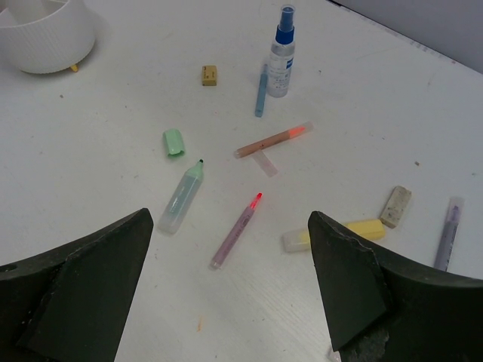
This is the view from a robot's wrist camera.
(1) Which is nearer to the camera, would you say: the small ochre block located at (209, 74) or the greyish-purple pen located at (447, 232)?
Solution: greyish-purple pen
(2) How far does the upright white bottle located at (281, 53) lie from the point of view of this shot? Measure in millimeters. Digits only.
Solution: 384
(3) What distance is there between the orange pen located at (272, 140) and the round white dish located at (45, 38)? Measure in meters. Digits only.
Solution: 0.345
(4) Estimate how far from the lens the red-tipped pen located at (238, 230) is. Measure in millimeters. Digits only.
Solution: 344
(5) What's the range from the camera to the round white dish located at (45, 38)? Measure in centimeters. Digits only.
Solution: 40.6
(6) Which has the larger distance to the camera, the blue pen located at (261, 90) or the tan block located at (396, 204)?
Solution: blue pen
